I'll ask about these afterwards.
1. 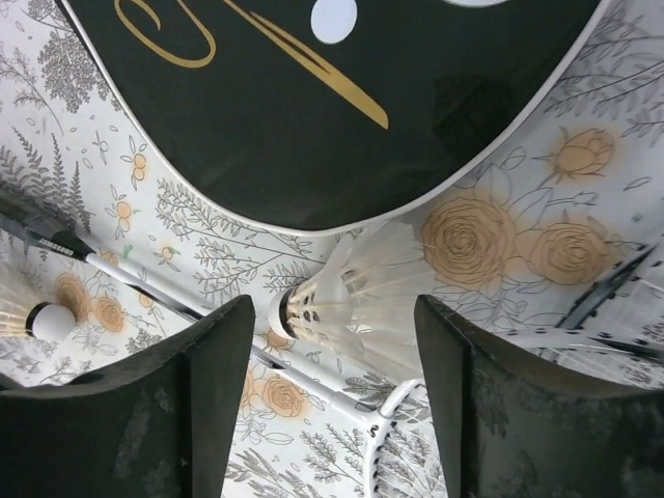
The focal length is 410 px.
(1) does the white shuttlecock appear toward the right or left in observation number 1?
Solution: left
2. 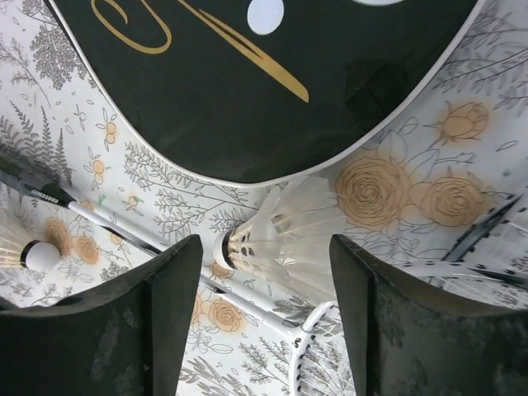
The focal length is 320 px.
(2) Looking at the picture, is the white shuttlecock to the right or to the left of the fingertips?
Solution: left
